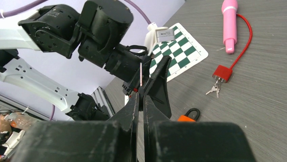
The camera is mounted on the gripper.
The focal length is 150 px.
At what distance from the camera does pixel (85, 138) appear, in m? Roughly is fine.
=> 0.03
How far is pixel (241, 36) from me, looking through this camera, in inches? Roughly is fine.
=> 16
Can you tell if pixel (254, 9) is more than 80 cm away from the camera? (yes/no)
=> no
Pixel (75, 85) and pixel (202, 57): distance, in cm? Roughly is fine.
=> 64
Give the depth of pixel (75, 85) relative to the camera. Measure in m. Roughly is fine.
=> 0.77
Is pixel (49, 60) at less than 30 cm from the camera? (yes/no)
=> no
